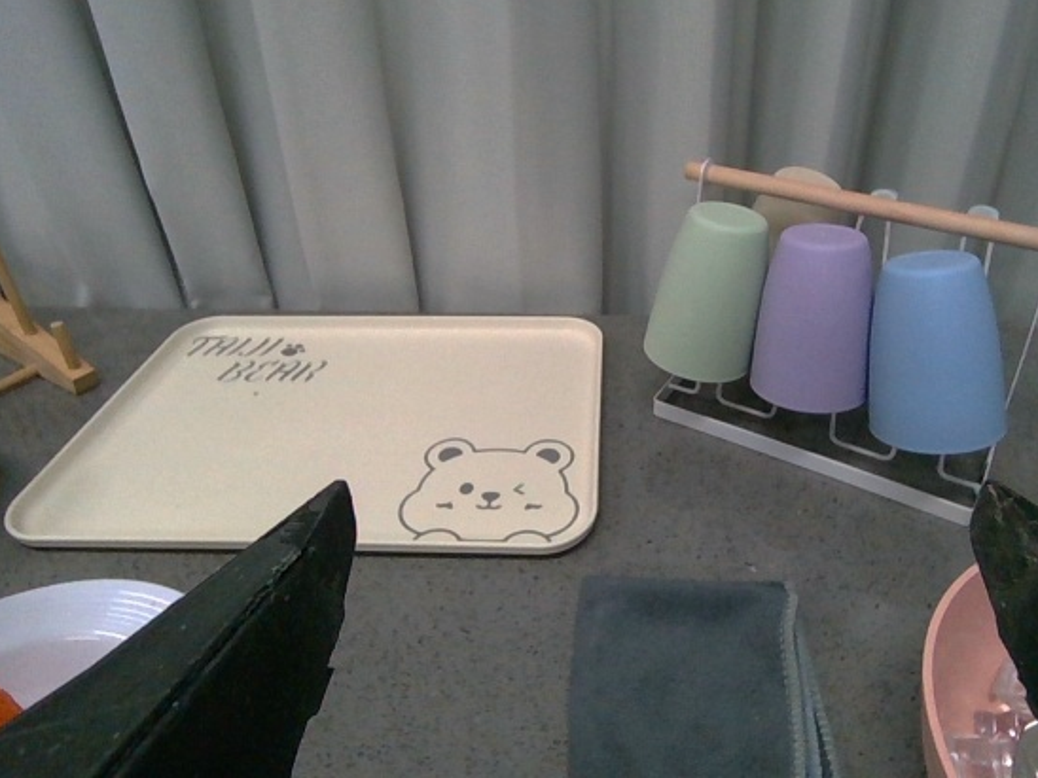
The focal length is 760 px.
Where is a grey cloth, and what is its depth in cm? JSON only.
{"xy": [690, 672], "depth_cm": 37.5}
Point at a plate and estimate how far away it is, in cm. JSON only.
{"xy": [46, 635], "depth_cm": 39.0}
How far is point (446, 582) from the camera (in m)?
0.439
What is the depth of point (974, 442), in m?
0.433
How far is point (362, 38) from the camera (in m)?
0.585
